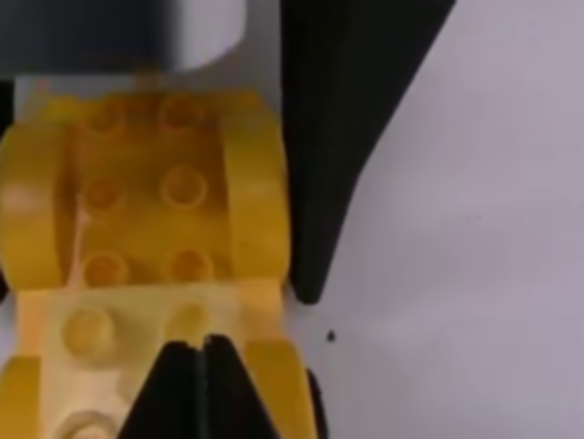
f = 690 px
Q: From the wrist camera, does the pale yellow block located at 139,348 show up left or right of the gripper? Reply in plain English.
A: Left, as far as I can tell.
